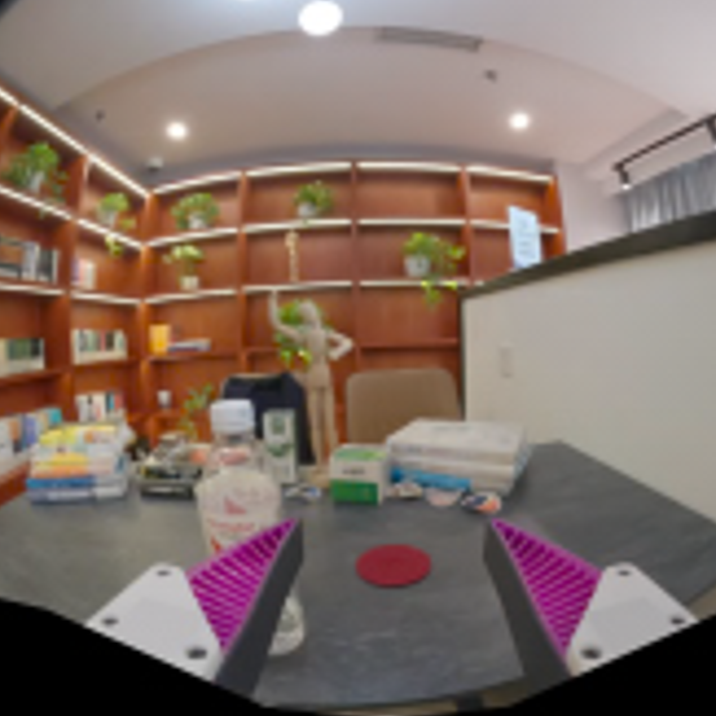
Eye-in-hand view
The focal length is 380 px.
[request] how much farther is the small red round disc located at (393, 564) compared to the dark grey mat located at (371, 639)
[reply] approximately 4.9 inches
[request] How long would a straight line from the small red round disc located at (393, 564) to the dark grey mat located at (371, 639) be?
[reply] approximately 5.1 inches
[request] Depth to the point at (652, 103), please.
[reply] approximately 53.5 inches
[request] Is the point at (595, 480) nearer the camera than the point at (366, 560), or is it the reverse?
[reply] the point at (366, 560)
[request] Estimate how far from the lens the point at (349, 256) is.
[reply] approximately 104.5 inches
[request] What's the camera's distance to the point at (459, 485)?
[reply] approximately 23.4 inches
